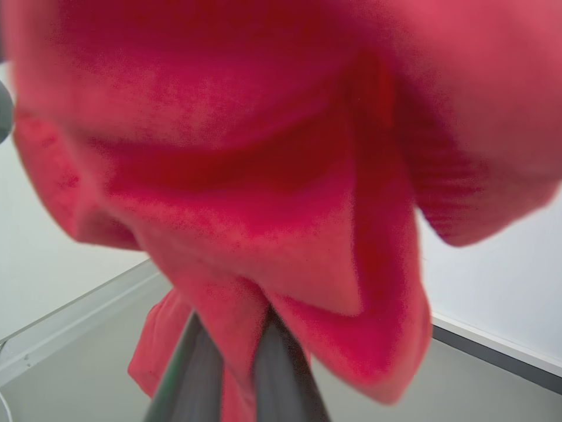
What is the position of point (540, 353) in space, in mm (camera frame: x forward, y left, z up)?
(575, -505, -278)

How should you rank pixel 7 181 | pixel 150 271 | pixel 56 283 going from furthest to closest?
pixel 150 271 > pixel 56 283 > pixel 7 181

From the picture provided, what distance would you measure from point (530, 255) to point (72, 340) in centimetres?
100.4

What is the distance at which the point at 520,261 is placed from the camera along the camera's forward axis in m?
0.55

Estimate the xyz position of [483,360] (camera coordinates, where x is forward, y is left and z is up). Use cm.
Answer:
(61.1, -42.1, -31.0)

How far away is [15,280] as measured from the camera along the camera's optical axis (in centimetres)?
53.2

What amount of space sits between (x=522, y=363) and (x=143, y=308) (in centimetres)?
90.6

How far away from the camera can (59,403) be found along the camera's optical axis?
1.668ft

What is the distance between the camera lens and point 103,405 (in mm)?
515

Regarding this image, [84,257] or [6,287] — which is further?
[84,257]

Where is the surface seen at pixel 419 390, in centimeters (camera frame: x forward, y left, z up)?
(55.6, -26.9, -34.7)

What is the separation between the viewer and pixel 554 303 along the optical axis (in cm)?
53.6

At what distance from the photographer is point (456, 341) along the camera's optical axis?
0.66 meters

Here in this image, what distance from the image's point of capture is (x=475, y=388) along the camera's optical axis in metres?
0.56

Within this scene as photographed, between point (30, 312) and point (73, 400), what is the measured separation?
0.22 m

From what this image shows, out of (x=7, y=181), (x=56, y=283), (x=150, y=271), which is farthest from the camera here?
(x=150, y=271)

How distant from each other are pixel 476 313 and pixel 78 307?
0.92 metres

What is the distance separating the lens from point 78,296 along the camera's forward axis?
643 millimetres

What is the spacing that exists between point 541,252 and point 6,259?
3.324 ft

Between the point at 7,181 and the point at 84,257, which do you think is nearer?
the point at 7,181

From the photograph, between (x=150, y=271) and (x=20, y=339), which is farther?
(x=150, y=271)

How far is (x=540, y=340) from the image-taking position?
56.8cm

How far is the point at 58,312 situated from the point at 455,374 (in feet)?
2.94
